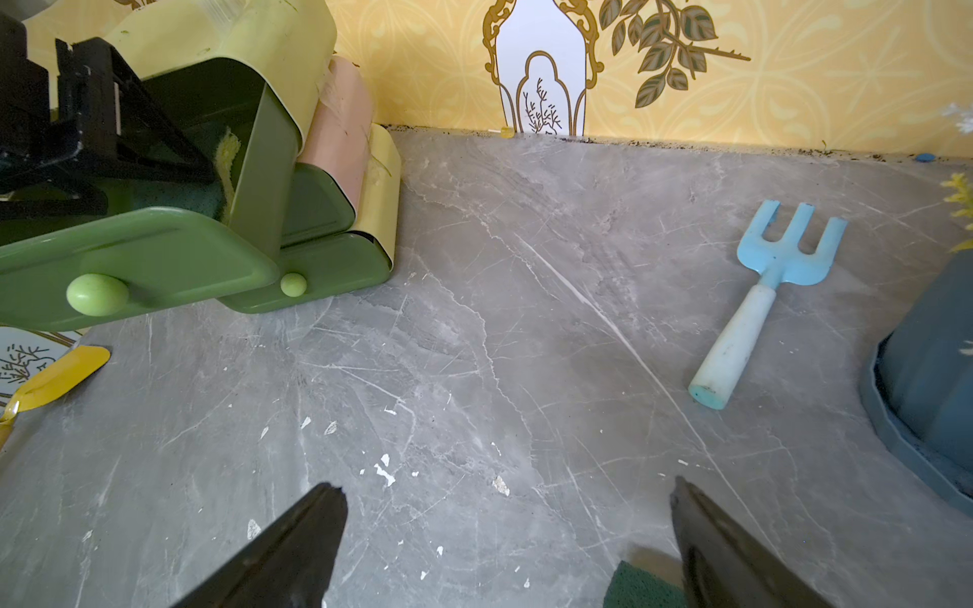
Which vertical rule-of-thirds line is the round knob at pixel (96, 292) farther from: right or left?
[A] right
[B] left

A

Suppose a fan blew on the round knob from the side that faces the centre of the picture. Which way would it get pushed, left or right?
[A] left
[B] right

A

